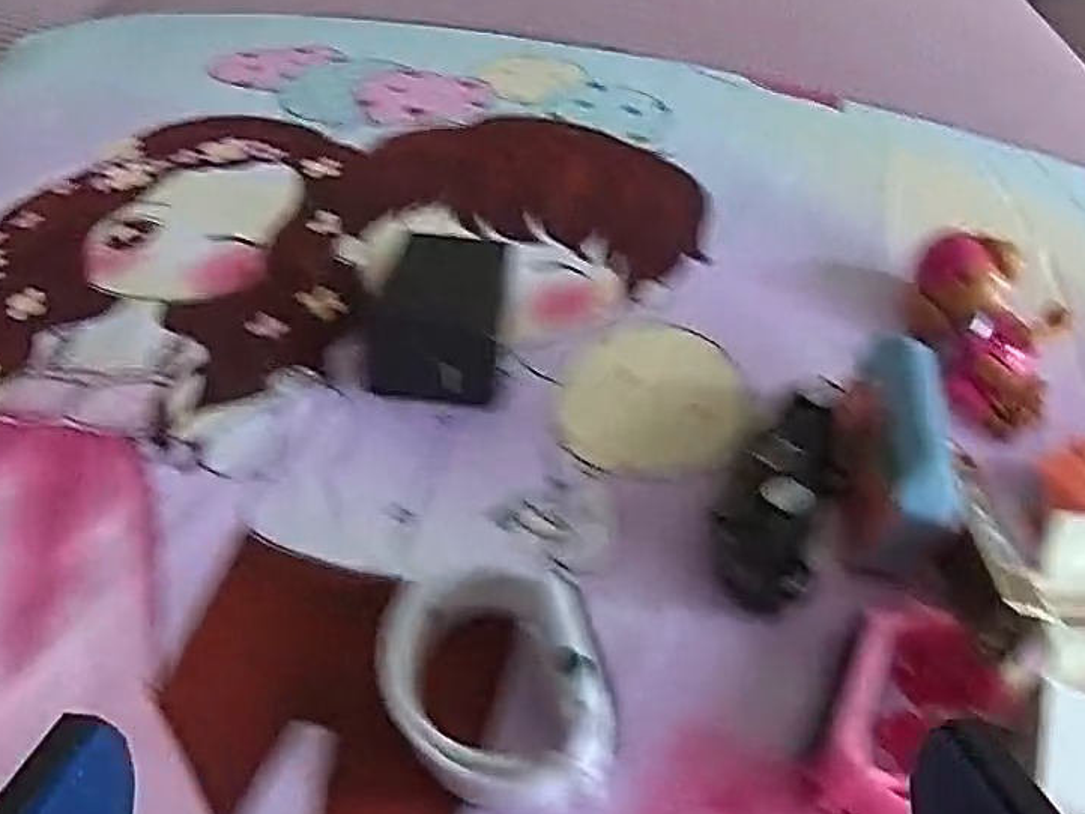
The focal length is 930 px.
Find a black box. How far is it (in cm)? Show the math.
Pixel: (432, 326)
Opposite edges: (367, 314), (499, 323)
Span in pixels = sqrt((499 - 367)^2 + (323 - 314)^2) = 132 px
True span ≈ 3.9 cm
Distance from the camera = focal length * true span / span in pixels = 930 * 3.9 / 132 = 27.5 cm
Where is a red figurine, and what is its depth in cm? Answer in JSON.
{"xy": [958, 305], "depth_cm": 30.0}
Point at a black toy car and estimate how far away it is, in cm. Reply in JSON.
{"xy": [774, 494], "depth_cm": 22.6}
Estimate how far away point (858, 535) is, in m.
0.245
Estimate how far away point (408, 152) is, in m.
0.367
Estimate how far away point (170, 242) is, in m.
0.320
